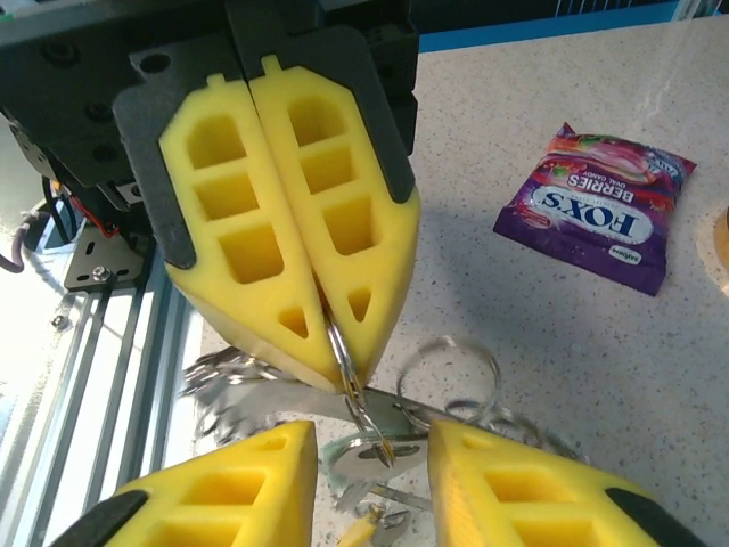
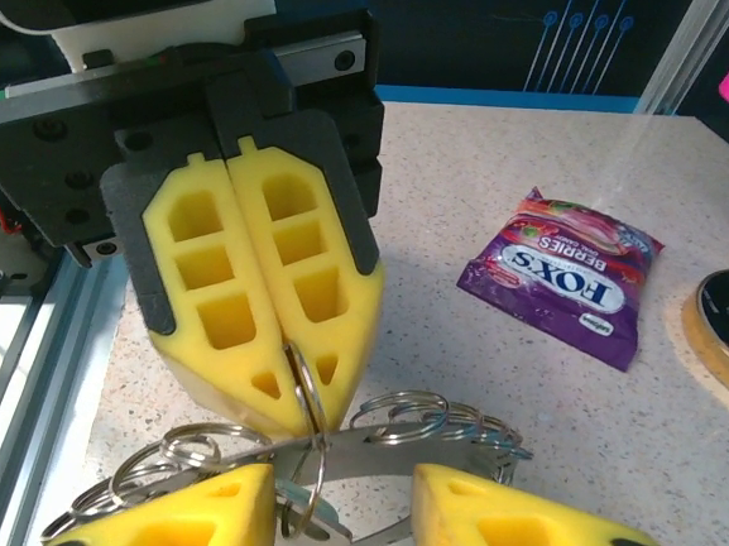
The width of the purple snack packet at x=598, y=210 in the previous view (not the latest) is 12.1 cm.
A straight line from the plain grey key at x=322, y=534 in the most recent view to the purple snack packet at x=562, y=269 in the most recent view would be 34.3 cm long.
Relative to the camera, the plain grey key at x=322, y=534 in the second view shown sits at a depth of 10.6 cm.
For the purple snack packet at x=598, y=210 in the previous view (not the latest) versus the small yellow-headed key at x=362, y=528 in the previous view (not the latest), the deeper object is the purple snack packet.
